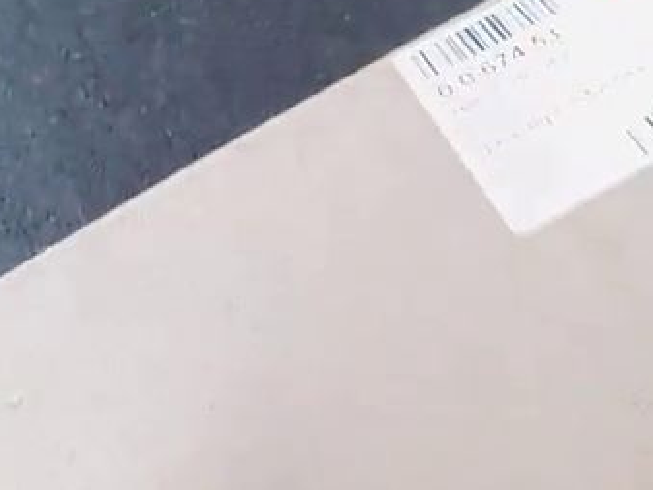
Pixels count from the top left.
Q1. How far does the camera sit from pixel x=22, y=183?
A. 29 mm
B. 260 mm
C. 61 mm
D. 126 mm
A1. B

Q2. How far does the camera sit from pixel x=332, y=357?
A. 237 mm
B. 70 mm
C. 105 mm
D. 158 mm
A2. D

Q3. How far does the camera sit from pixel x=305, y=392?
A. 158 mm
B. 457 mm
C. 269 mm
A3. A

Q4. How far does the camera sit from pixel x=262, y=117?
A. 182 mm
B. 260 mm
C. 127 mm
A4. B

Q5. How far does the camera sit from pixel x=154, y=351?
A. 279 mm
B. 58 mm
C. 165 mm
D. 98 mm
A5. C

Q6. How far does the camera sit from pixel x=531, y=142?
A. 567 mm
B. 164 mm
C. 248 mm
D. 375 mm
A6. B

